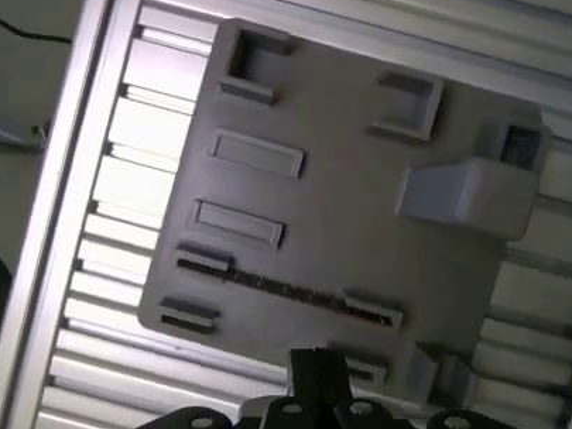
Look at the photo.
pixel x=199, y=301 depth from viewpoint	35.7cm.
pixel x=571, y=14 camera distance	36.1cm.
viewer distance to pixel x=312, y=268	35.8cm.
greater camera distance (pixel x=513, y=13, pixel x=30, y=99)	Pixel x=30, y=99.
